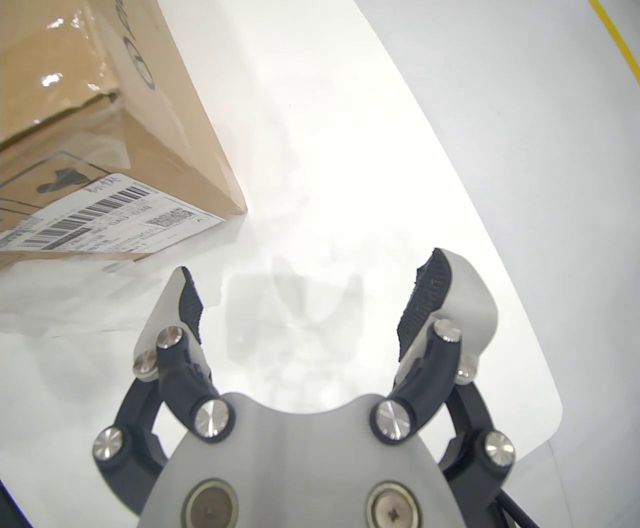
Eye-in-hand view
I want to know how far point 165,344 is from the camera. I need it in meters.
~0.078 m
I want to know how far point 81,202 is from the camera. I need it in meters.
~0.095 m
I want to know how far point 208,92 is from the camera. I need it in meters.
~0.211 m
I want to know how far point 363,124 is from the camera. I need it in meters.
~0.215 m
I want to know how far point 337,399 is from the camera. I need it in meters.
~0.214 m
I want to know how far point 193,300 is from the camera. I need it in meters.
~0.105 m
